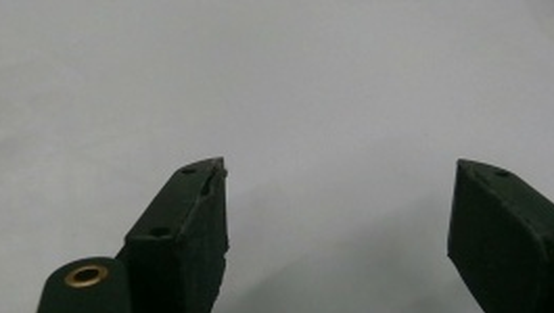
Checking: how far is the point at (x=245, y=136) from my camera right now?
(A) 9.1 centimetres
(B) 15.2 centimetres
(B)
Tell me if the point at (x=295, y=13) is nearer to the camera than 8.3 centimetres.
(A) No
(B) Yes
(A)
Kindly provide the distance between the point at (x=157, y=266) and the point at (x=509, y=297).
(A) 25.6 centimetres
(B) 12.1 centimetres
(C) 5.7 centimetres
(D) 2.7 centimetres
(C)
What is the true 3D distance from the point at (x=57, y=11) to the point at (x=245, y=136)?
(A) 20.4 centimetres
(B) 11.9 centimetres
(B)
